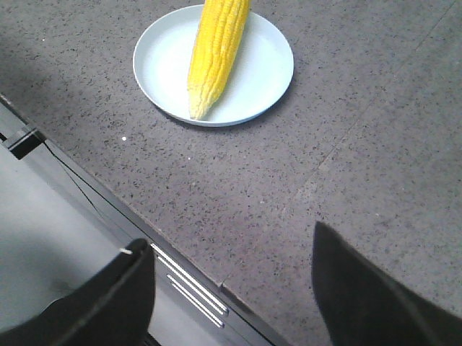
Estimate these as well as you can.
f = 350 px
### Toward which side of the photo does the plate at 262,72 have to be moved to sit in line with the gripper?
left

### where is the plate at 262,72 relative to the corn at 224,17 in camera left/right, up/down, forward/back terms? I need it in centimeters. Positive means left and up and forward.
[-4.5, -5.1, 3.2]

